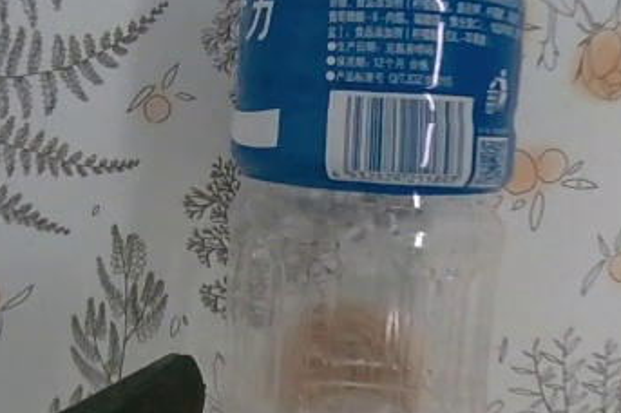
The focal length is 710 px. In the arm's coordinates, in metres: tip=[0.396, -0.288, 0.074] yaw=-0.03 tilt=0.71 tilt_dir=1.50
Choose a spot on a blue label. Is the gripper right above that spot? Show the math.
Blue label: pixel (381, 60)
Where the gripper would land: (408, 314)
Gap right in the image ≈ -0.006 m
Gap up in the image ≈ 0.063 m
Image right, in the arm's axes = (cos(yaw), sin(yaw)) = (cos(-0.03), sin(-0.03)) = (1.000, -0.030)
Image up, in the arm's axes = (-sin(yaw), cos(yaw)) = (0.030, 1.000)
Move = gap right × image right + gap up × image up = -0.006 × (1.000, -0.030) + 0.063 × (0.030, 1.000) = (-0.004, 0.063) m
Goal = tip + move = (0.396, -0.288) + (-0.004, 0.063) = (0.392, -0.225) m
Distance to move = √((-0.004)² + 0.063²) = 0.063 m
Lined up (within 0.02 m)? 0.063 ≥ 0.02, so no
